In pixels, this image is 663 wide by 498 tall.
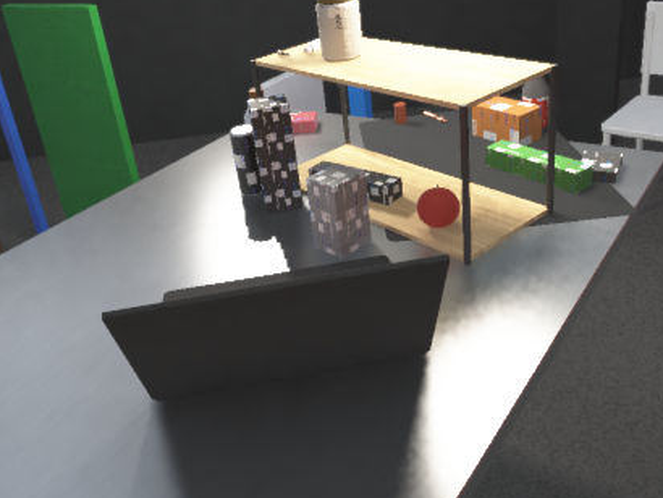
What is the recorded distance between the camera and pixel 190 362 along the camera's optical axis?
809 mm

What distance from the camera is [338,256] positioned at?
113.9cm

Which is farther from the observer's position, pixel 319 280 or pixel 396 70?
pixel 396 70

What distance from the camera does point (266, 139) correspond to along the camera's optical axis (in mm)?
1231

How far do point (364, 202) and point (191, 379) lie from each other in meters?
0.432

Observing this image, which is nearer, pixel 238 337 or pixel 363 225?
pixel 238 337

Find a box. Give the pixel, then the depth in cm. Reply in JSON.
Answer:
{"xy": [534, 165], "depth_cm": 129.1}

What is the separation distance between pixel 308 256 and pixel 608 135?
199.6 centimetres

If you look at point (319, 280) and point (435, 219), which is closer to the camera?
point (319, 280)

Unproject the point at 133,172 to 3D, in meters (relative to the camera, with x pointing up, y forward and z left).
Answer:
(0.290, 2.586, 0.751)

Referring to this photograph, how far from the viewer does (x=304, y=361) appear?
0.864 metres

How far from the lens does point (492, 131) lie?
148.0cm

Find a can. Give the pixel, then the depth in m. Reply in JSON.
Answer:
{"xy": [246, 160], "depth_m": 1.339}

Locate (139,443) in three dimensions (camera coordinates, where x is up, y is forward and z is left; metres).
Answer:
(-0.228, 0.822, 0.225)

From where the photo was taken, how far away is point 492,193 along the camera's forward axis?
4.138 ft

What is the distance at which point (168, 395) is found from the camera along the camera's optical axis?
875 mm

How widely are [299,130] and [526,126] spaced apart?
1.735ft

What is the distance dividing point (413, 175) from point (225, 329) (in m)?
0.705

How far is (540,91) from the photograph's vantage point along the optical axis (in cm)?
144.5
